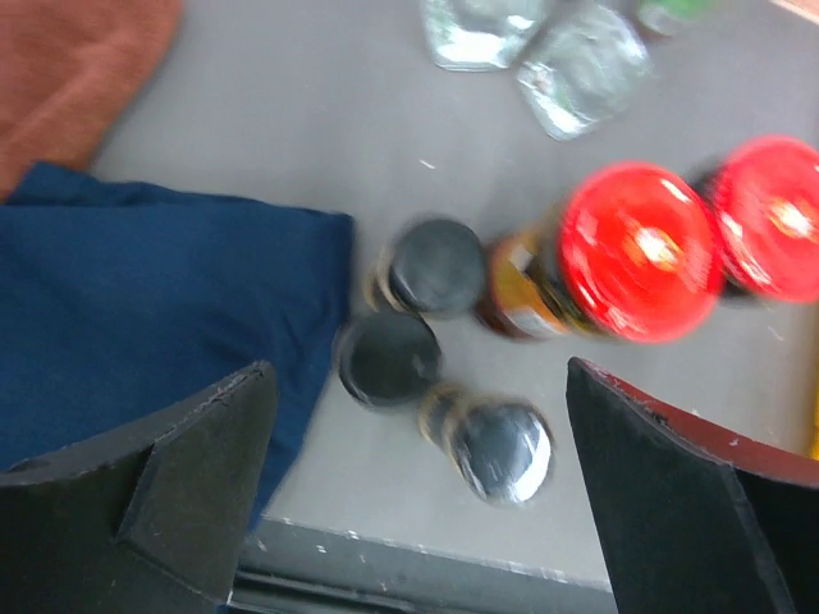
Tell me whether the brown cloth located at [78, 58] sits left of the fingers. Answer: Yes
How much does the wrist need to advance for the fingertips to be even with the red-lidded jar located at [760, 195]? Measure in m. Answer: About 0.079 m
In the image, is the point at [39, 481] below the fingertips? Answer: Yes
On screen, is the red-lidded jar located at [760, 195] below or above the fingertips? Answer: Above
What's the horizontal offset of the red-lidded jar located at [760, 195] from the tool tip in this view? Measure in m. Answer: Right by 0.134 m
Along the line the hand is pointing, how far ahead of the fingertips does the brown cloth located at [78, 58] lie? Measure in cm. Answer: About 18.5 cm
